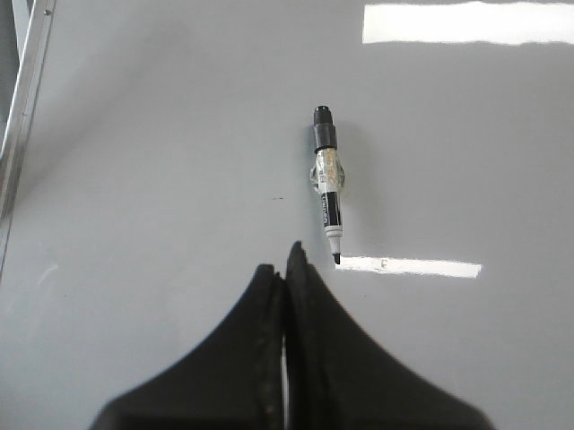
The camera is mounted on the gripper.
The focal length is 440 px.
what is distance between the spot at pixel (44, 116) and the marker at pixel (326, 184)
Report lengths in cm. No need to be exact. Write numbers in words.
twenty-seven centimetres
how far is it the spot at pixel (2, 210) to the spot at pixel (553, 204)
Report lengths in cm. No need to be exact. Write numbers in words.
forty-eight centimetres
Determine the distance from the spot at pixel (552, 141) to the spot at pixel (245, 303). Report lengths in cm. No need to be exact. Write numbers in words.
thirty-eight centimetres
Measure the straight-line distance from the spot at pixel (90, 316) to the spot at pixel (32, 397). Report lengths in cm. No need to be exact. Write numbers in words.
eight centimetres
